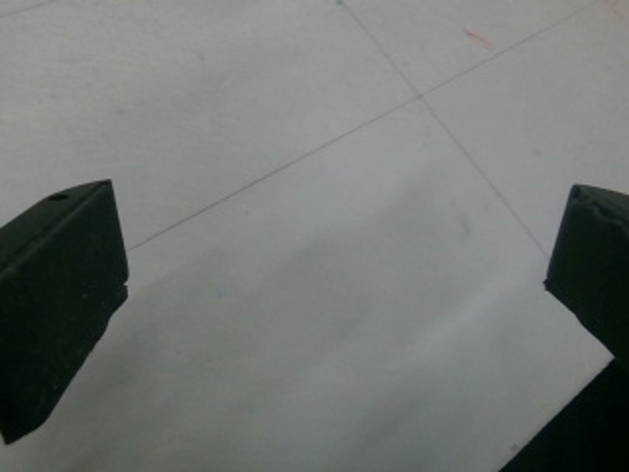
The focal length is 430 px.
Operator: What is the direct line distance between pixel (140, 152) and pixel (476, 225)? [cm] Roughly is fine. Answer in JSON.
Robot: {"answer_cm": 11}
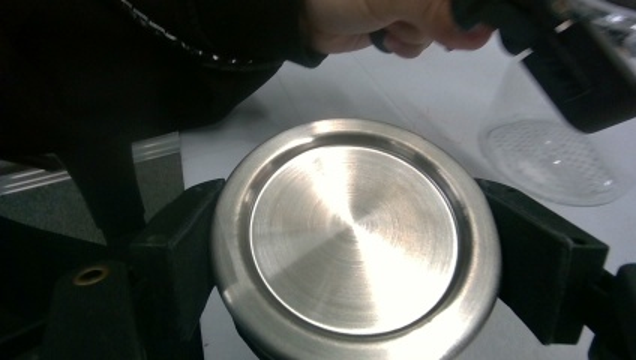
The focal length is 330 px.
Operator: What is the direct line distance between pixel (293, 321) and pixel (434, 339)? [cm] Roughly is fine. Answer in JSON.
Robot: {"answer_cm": 3}
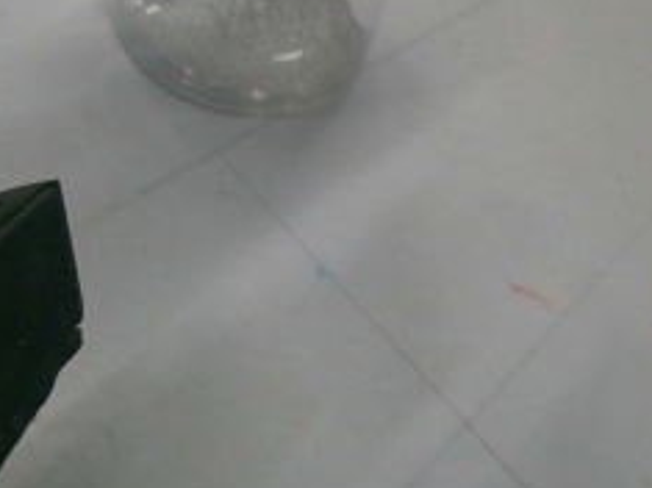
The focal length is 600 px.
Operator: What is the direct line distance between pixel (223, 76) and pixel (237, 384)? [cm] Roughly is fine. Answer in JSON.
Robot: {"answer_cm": 9}
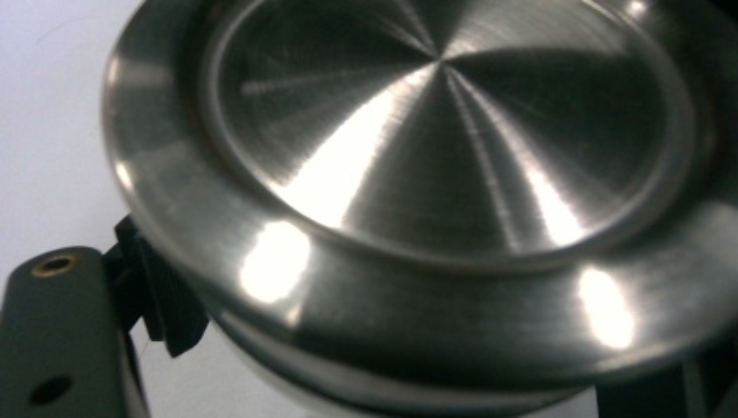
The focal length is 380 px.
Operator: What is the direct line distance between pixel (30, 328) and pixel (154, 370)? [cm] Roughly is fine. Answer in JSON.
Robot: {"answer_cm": 12}
